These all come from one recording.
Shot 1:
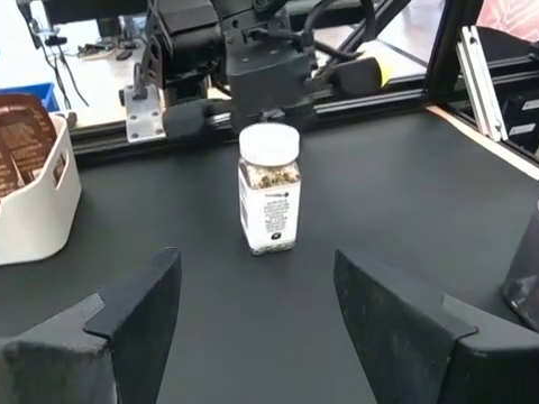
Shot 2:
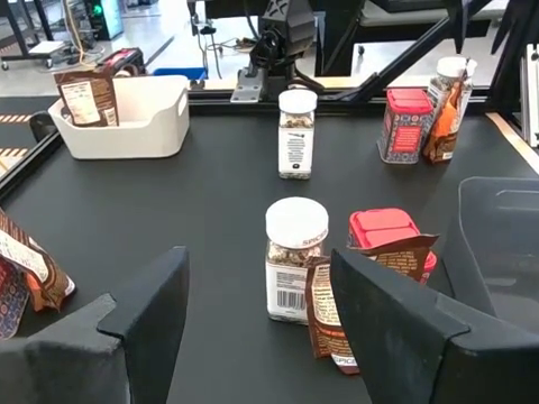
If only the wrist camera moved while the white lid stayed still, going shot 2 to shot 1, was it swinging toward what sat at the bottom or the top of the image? the bottom
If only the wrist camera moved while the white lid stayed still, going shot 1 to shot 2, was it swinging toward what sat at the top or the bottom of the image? the top
